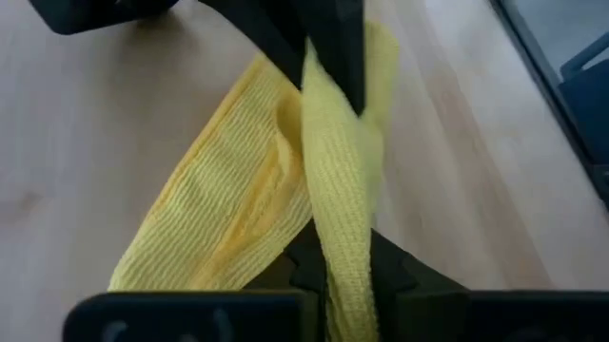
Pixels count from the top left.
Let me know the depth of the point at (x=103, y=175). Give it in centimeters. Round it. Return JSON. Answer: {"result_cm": 12}
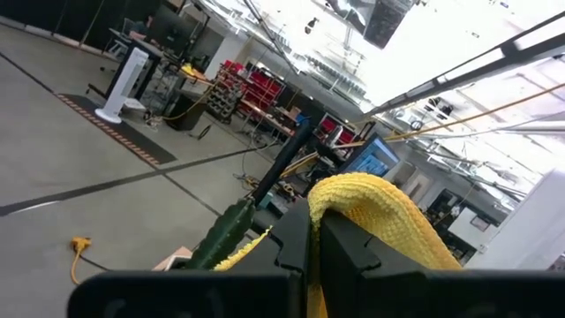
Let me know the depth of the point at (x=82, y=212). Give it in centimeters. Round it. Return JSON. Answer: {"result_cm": 194}
